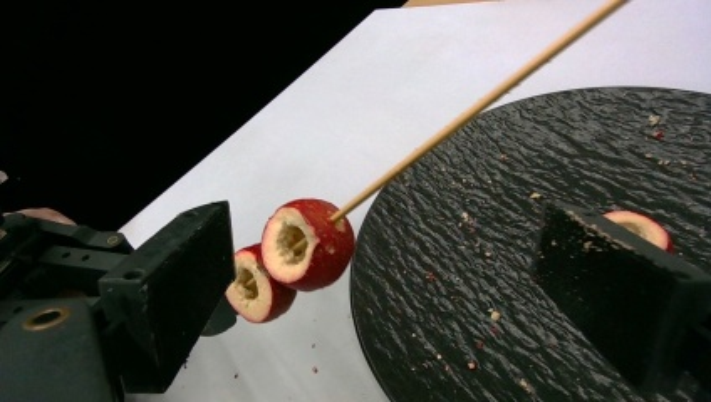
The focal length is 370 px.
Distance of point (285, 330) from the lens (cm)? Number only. 23.2
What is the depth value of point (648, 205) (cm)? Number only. 16.5
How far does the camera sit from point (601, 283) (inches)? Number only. 3.0
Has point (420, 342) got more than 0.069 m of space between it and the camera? yes
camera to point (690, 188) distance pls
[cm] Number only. 15.9
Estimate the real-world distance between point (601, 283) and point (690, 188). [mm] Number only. 129
